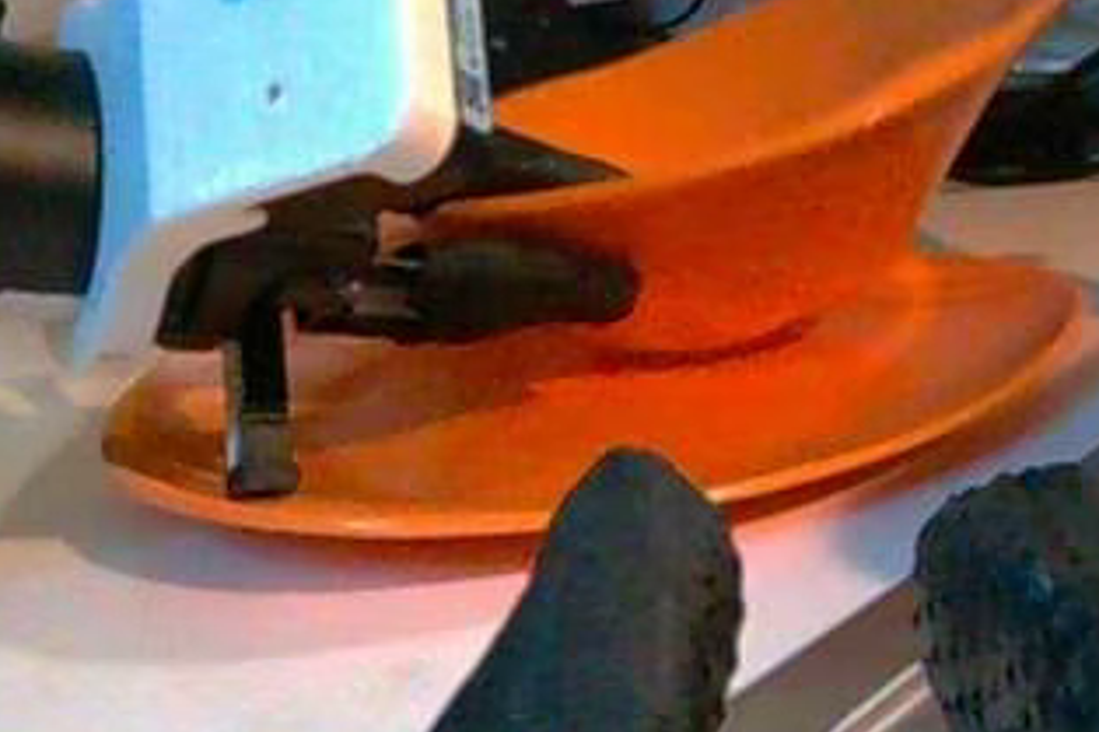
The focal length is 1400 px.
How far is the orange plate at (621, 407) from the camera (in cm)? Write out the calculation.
Real size ≈ 20.5 cm
Edges: (120, 475), (1060, 349)
Apparent size = √((1060 - 120)² + (475 - 349)²) = 948 px
Depth = focal length · real size / apparent size = 1400 · 20.5 / 948 = 30.3 cm
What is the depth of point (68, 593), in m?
0.29
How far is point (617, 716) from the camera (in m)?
0.07
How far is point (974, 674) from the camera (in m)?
0.09
